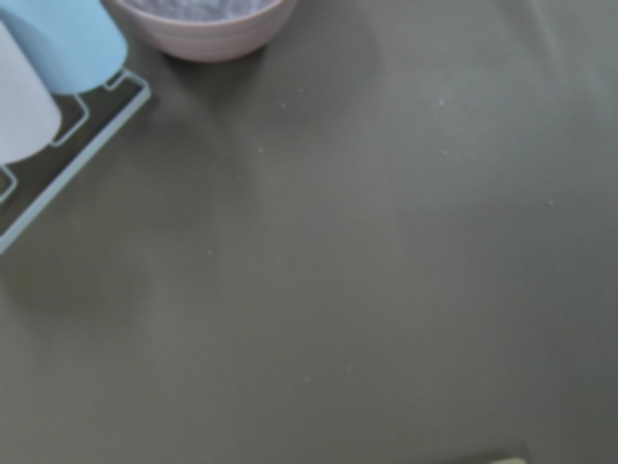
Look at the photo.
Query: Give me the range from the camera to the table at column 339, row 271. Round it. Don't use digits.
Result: forty centimetres
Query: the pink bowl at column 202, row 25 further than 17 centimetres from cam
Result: yes
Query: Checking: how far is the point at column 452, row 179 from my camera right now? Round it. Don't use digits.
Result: forty-four centimetres
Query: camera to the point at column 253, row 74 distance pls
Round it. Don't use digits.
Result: forty-six centimetres
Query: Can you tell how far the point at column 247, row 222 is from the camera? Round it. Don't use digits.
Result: forty centimetres
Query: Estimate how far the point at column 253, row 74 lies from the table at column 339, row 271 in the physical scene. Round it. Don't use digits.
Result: twenty-two centimetres
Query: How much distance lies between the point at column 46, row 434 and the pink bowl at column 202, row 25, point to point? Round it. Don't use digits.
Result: thirty-three centimetres
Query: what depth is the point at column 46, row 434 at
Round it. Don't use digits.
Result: thirty-three centimetres
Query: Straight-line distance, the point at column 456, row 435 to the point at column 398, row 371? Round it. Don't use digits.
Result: seven centimetres
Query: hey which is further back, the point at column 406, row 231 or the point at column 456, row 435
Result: the point at column 406, row 231
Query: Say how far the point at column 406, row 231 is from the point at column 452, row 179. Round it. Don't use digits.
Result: seven centimetres
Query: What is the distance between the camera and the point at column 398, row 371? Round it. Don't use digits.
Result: thirty-seven centimetres
